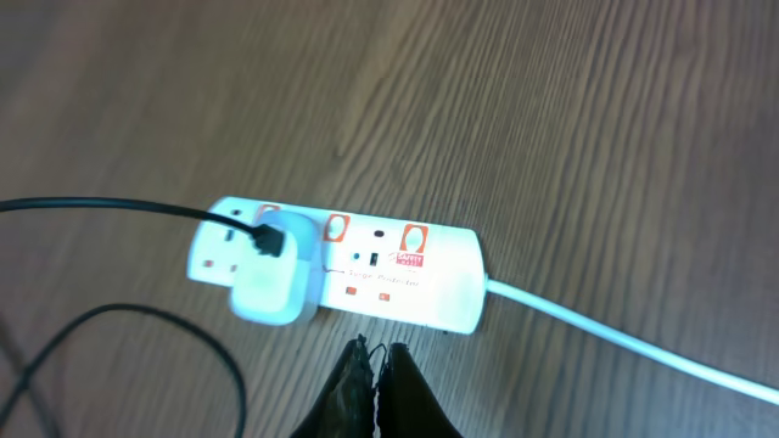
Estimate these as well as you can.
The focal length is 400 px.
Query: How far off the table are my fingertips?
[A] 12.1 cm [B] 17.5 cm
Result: [B] 17.5 cm
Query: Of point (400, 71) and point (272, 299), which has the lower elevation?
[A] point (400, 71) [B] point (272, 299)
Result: [A] point (400, 71)
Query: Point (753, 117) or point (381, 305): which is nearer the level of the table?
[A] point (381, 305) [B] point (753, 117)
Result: [B] point (753, 117)
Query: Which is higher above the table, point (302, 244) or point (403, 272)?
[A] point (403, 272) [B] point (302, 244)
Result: [B] point (302, 244)
